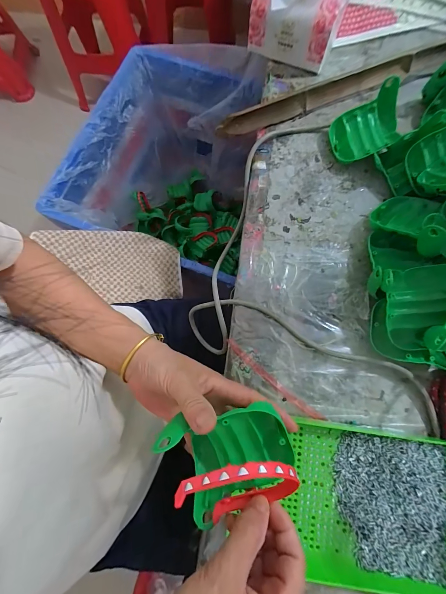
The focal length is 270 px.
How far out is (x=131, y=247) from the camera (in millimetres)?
664

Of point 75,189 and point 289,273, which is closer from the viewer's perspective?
point 289,273

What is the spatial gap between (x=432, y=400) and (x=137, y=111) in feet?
3.096

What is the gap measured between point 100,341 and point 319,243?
30.8 centimetres

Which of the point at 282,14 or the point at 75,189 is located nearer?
the point at 282,14

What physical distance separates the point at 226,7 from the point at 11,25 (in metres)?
0.811

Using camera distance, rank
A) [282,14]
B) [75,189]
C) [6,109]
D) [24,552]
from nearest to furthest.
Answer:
[24,552], [282,14], [75,189], [6,109]

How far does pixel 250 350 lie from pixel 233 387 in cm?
10.8

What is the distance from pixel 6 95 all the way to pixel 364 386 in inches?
70.90

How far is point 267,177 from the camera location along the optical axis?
403mm

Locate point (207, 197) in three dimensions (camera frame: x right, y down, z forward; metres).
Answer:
(-0.055, -0.364, 0.971)

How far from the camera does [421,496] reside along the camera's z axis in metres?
0.286

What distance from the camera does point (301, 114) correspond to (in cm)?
41.2

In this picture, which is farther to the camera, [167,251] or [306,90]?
[167,251]

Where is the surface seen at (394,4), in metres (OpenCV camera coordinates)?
(0.278, -0.474, 0.432)

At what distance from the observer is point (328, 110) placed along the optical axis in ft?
1.364

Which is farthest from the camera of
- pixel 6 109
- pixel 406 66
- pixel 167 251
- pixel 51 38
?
pixel 6 109

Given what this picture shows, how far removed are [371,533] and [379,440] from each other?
9.5 centimetres

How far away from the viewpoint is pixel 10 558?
15.0 centimetres

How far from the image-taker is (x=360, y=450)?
0.306 m

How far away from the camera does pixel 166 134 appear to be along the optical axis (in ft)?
2.939

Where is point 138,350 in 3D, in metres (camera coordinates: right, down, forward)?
(-0.084, 0.053, 0.263)

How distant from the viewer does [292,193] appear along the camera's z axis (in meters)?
0.396
